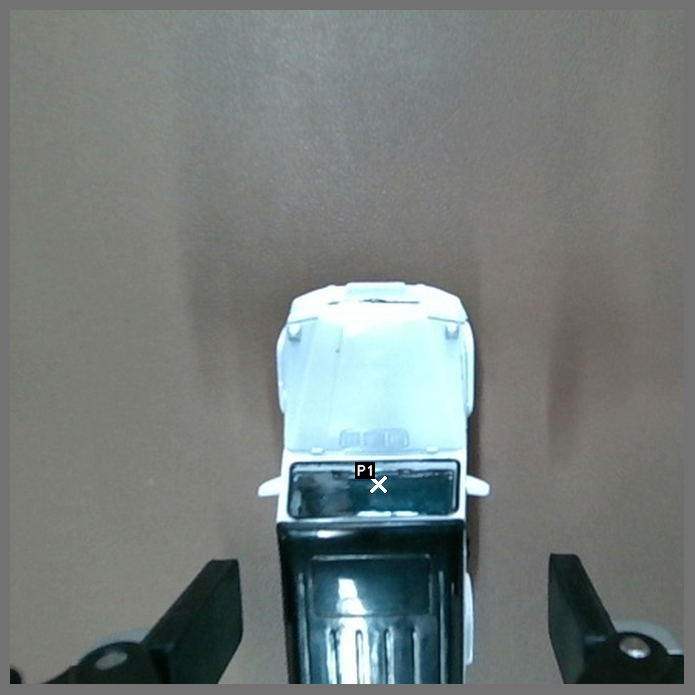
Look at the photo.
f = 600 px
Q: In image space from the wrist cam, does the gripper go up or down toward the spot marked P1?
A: Up
